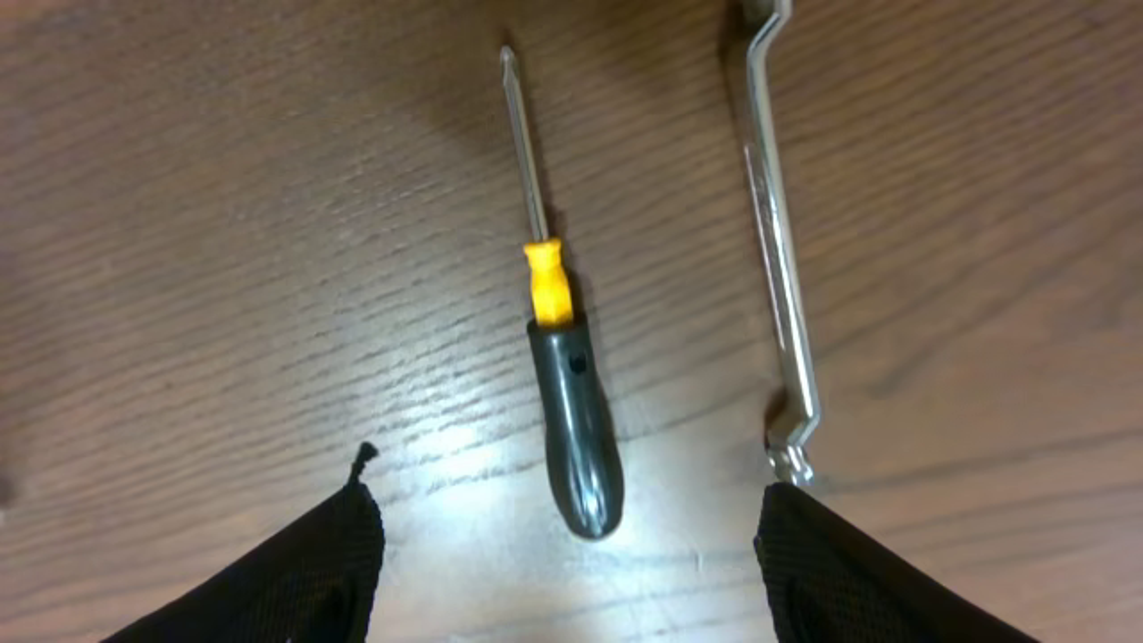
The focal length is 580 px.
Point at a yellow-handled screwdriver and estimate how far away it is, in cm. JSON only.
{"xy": [584, 472], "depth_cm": 17.6}
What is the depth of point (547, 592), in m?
0.218
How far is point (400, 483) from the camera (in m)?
0.197
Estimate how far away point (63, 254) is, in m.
0.164
